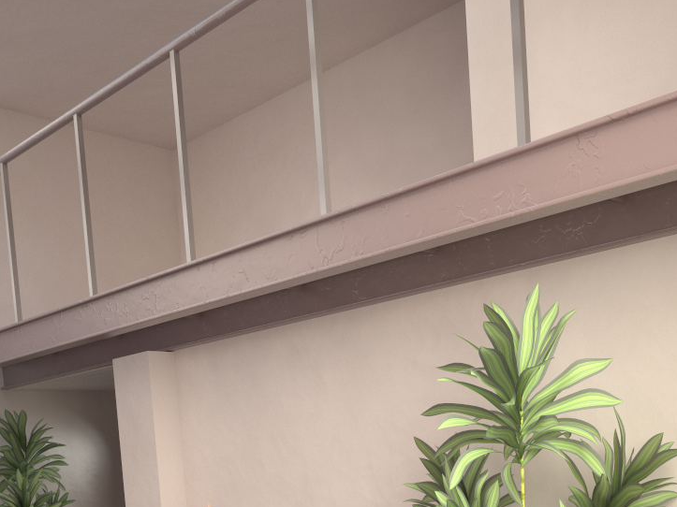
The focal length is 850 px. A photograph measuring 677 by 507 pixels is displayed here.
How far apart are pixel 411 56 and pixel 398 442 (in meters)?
3.47

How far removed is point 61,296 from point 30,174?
38.6 inches

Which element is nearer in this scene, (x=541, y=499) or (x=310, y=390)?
(x=541, y=499)

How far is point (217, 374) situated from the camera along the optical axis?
4944 millimetres

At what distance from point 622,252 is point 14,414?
194 inches

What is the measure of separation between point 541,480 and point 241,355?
2.01m

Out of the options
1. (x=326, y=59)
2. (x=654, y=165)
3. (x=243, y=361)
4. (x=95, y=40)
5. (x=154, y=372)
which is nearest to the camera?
(x=654, y=165)

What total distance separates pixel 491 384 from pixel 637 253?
897 millimetres

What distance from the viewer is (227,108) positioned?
7785mm

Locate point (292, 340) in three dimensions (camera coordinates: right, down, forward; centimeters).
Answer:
(-24, 44, 453)

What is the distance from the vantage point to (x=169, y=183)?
27.9ft

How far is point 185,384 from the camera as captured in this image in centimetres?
515

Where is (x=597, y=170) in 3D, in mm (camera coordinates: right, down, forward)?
(755, -227, 2661)

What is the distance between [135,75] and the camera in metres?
4.44

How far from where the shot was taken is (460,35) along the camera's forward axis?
6.36m

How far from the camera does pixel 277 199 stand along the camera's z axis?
24.6ft

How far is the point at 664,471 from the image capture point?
3.05 m

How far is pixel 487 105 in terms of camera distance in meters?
3.98

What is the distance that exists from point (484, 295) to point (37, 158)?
16.4ft

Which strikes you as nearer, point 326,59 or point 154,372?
point 154,372

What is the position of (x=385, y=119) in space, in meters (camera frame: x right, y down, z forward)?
(0.34, -0.92, 6.75)

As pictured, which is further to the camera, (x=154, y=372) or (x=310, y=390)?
(x=154, y=372)

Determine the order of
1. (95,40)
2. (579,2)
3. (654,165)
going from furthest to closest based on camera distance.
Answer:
1. (95,40)
2. (579,2)
3. (654,165)
